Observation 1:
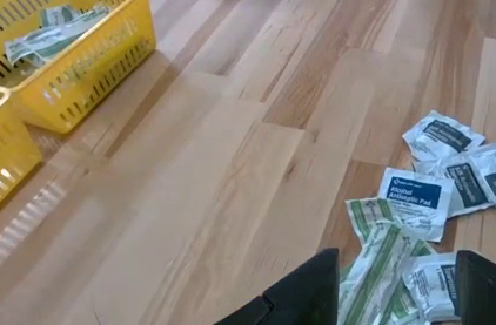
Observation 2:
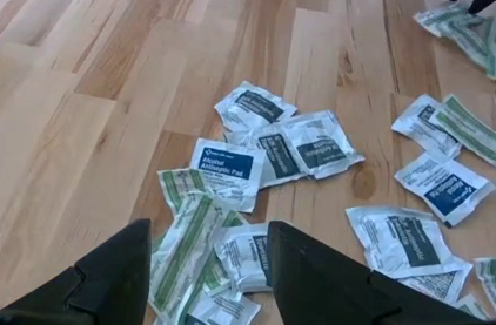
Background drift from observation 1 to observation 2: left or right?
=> left
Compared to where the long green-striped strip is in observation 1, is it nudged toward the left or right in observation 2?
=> left
